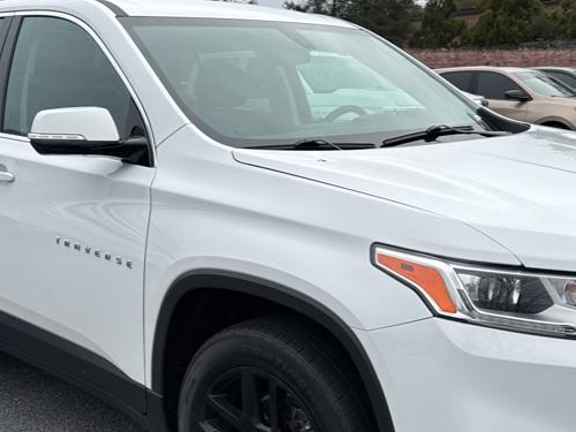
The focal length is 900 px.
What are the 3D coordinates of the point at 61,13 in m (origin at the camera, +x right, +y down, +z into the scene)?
(-0.89, -0.79, 3.61)

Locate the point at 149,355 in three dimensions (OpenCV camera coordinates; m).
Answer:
(-0.47, 0.47, 3.01)

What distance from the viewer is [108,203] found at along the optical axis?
10.2ft

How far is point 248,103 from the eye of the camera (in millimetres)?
3213

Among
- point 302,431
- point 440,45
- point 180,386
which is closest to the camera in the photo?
point 302,431

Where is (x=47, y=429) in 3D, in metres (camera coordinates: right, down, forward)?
(-1.09, 0.97, 4.03)

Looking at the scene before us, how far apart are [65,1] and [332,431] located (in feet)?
7.00

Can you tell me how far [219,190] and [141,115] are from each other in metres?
0.54

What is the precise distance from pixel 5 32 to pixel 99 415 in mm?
1762

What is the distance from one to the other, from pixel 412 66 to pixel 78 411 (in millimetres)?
2250

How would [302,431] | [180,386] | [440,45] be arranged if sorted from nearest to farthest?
[302,431]
[180,386]
[440,45]

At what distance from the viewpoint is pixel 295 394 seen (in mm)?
2483

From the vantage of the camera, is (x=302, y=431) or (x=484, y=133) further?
(x=484, y=133)

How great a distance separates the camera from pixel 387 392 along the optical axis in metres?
2.24

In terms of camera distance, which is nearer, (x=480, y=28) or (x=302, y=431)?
(x=302, y=431)

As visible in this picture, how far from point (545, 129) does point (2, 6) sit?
7.96ft

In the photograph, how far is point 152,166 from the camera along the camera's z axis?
2.99 m

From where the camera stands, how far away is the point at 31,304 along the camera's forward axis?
3.53 m

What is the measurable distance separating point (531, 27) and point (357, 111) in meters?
58.3

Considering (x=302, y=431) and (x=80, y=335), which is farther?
(x=80, y=335)

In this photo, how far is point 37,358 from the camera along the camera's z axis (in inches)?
143

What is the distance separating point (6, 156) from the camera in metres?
3.62

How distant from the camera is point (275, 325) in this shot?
259 cm
